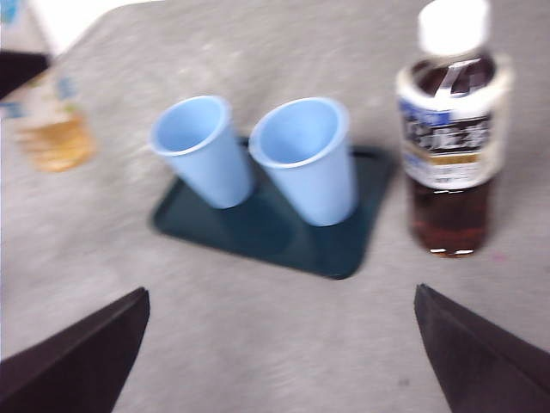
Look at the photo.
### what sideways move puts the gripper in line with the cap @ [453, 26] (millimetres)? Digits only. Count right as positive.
86

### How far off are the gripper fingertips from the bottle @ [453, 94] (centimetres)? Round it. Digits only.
16

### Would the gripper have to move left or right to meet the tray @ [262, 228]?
left

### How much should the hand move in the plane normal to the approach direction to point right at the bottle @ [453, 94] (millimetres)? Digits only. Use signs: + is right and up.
92, 52

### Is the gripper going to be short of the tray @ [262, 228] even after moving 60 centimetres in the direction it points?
No.

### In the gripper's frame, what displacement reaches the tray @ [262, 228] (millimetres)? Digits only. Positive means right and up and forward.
-21, -102, 276

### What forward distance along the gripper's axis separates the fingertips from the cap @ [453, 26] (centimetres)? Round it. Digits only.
11

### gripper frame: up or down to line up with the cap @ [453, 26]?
up

